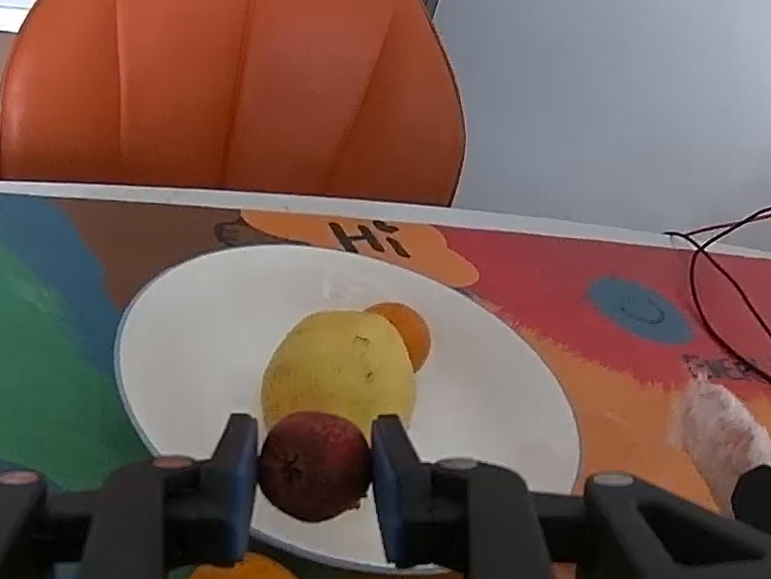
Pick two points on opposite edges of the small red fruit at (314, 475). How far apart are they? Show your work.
True size ≈ 2.2 cm
Edge pixels: (314, 411), (314, 522)
Apparent size = 522 − 411 = 111 px
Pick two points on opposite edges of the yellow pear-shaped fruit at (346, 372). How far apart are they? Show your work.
True size ≈ 5.6 cm
Edge pixels: (268, 364), (414, 379)
Apparent size = √((414 − 268)² + (379 − 364)²) = 147 px
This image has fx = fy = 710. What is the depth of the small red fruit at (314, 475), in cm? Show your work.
Distance = focal length × true size ÷ apparent size = 710 × 2.2 ÷ 111 = 14.1 cm
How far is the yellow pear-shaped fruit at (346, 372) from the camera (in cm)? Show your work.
Distance = focal length × true size ÷ apparent size = 710 × 5.6 ÷ 147 = 27.0 cm
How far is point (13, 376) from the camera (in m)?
0.294
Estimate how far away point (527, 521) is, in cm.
8.6
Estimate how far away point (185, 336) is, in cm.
31.1
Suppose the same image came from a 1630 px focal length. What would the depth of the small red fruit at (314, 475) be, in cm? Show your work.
Distance = focal length × true size ÷ apparent size = 1630 × 2.2 ÷ 111 = 32.3 cm
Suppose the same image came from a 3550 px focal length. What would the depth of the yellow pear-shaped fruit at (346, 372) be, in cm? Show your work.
Distance = focal length × true size ÷ apparent size = 3550 × 5.6 ÷ 147 = 135.2 cm
